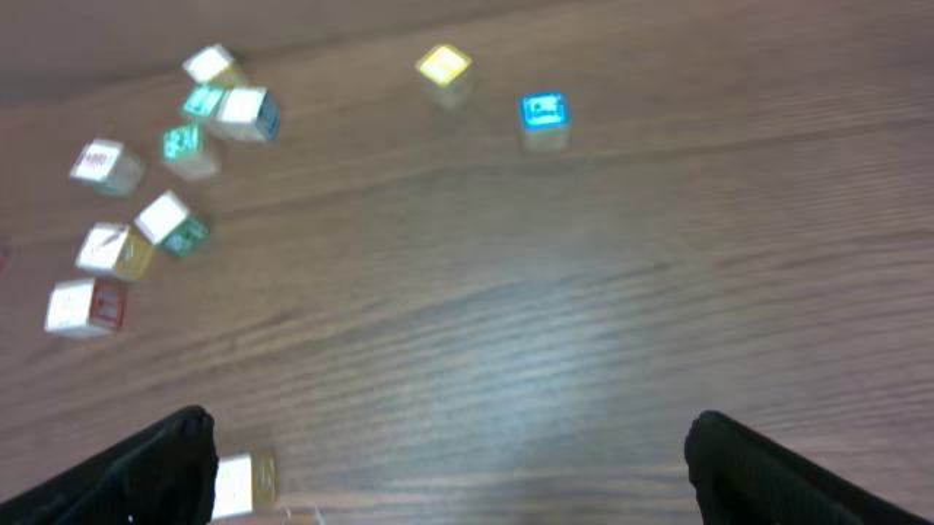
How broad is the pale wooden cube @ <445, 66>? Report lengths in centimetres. 4.5 centimetres
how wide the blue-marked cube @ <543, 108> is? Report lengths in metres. 0.034 metres
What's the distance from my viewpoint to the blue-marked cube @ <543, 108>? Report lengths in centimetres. 34.0 centimetres
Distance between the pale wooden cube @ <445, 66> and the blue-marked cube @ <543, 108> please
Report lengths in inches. 3.4 inches
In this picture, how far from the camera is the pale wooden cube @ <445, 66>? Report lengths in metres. 0.365 metres
